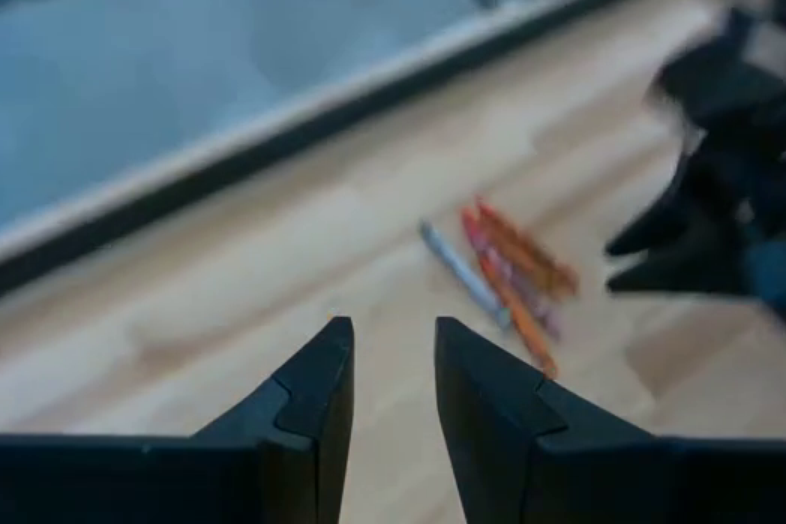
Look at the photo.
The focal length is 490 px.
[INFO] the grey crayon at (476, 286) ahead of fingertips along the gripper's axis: 21 cm
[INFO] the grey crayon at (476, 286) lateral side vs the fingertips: right
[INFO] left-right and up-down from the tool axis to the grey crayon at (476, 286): 7 cm to the right, 8 cm down
